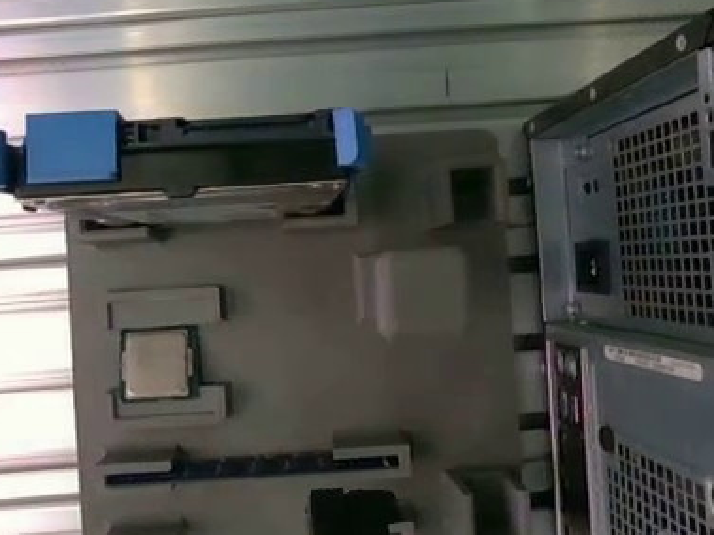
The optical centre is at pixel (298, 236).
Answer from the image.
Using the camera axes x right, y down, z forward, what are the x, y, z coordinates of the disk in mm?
[-36, -22, 224]
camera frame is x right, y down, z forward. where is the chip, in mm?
[-68, 62, 358]
